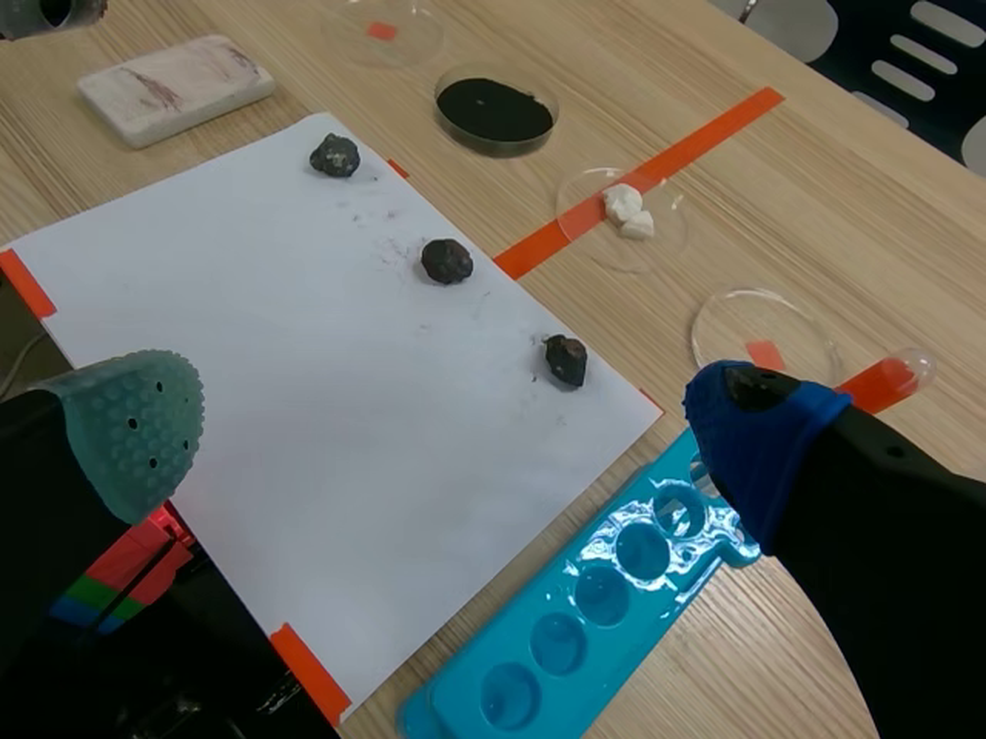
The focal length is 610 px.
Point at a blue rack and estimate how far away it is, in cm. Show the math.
Pixel: (640, 545)
Opposite edges: (539, 575), (633, 670)
Size in pixels = sqrt((633 - 539)**2 + (670 - 575)**2) = 134 px
Actual size ~ 5.4 cm
Depth = focal length * actual size / size in pixels = 610 * 5.4 / 134 = 24.6 cm
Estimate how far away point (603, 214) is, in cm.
39.6
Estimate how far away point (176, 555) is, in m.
0.26
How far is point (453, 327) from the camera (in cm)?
33.4
